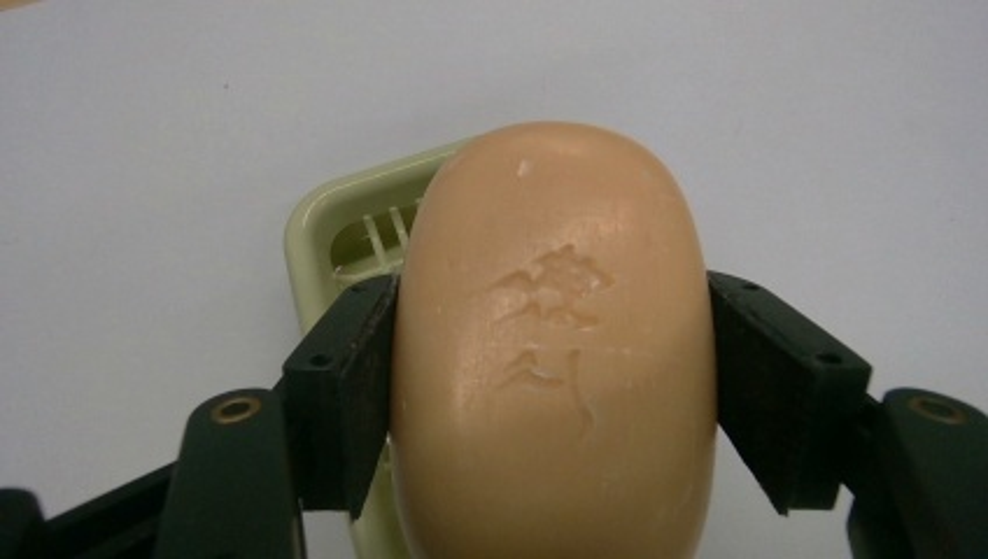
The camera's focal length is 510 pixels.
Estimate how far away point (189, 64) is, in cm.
21.9
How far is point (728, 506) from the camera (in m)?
0.14
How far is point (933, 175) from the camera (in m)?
0.19
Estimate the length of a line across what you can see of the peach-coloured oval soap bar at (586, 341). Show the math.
Actual span ≈ 5.1 cm
Edges: (397, 341), (711, 341)
Span in pixels = 711 − 397 = 314 px
